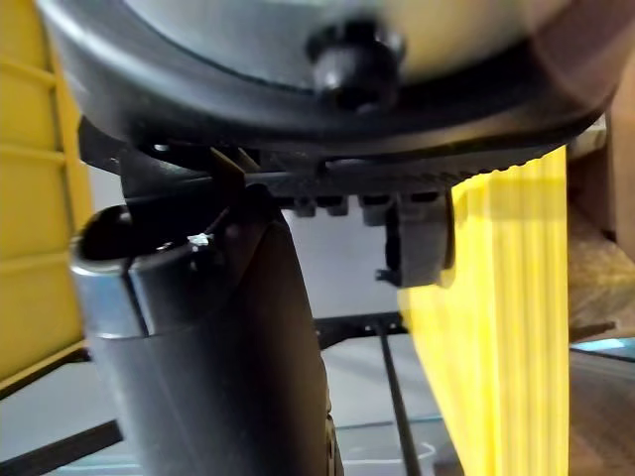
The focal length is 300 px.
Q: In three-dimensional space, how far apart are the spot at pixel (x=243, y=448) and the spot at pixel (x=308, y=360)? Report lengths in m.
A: 0.026 m
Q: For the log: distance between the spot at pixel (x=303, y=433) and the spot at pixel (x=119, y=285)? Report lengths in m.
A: 0.054 m
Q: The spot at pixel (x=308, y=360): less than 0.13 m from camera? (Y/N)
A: Y
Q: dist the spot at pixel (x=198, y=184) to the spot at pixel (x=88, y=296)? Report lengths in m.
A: 0.029 m
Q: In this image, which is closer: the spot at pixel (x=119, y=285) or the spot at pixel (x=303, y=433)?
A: The spot at pixel (x=119, y=285)
